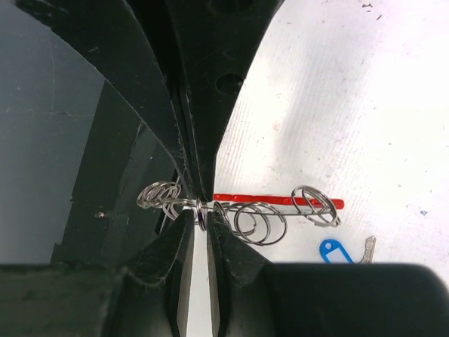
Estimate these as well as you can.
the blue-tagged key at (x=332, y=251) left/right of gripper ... Right.
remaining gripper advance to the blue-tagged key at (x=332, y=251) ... 52 mm.
